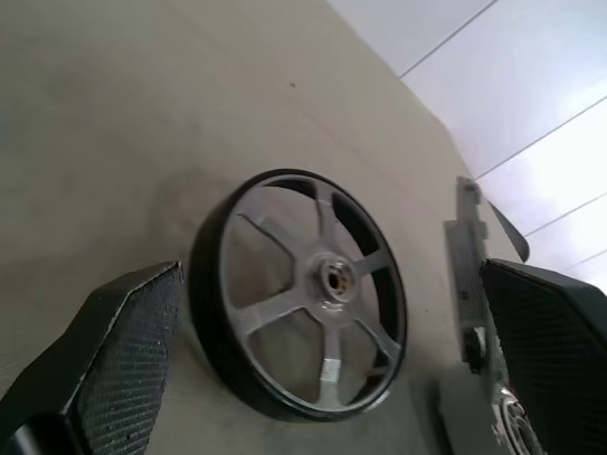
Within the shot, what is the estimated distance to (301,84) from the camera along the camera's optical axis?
1.067 ft

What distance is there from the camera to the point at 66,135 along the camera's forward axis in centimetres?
12.8

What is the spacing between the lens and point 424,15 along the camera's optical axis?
2.243 ft

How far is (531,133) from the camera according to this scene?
3.136 ft

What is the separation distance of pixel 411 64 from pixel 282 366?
2.342 ft

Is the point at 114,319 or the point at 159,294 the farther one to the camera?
the point at 159,294

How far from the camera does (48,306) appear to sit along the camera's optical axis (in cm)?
9.7

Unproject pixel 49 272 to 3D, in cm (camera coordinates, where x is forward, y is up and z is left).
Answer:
(10.2, -1.1, 6.1)

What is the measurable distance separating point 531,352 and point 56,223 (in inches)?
4.45

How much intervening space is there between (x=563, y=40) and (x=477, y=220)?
79.8 cm

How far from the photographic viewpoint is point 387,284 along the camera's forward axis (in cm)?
17.4

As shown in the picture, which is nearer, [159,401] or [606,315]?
[606,315]

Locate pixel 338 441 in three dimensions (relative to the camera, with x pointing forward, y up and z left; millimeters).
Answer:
(150, -75, -12)

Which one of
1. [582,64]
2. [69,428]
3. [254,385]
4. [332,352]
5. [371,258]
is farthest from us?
[582,64]

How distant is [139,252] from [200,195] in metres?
0.043

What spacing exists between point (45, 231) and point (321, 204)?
0.088 m

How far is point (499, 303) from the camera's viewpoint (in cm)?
9.5

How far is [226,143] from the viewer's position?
19.6 cm

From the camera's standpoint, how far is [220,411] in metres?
0.119

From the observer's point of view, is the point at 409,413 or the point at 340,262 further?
the point at 409,413

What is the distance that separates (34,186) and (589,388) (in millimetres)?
127

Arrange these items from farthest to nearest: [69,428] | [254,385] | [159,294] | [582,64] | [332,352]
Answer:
[582,64], [332,352], [254,385], [159,294], [69,428]

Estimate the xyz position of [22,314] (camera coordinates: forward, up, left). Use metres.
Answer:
(0.092, -0.019, 0.061)
